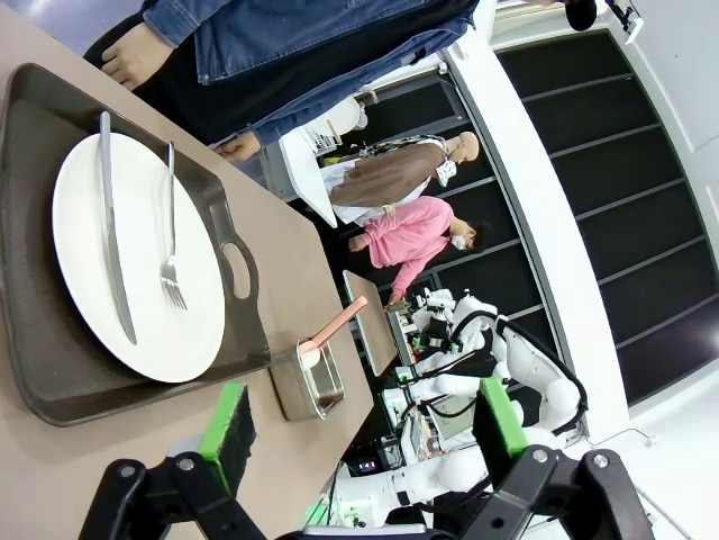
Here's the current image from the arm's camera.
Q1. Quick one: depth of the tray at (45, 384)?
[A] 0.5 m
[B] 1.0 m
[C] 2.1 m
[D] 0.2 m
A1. D

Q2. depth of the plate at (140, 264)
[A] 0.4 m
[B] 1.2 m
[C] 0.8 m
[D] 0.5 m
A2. A

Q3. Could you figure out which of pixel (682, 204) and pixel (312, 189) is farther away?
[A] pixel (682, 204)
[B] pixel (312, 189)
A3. A

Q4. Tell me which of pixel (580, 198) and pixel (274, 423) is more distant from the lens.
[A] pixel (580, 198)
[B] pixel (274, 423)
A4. A

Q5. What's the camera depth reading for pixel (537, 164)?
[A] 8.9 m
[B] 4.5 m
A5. B

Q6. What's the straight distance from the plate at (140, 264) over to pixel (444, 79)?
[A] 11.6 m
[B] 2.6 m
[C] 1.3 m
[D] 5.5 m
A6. D

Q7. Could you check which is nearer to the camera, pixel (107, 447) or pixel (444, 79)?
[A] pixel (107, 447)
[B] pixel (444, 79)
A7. A

